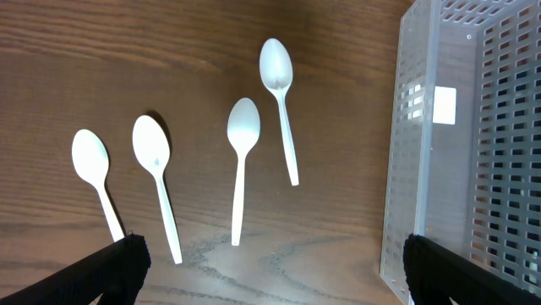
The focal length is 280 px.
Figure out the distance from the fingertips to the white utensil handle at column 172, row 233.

Close to 24.8 centimetres.

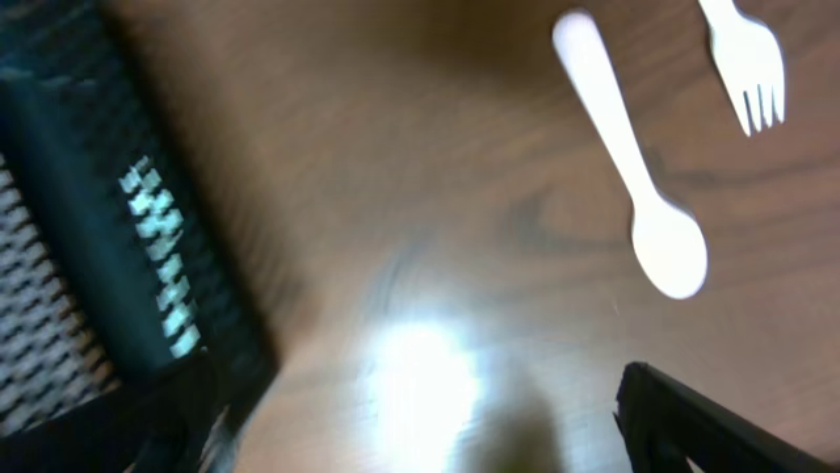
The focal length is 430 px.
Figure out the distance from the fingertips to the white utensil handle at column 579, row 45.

Close to 20.5 centimetres.

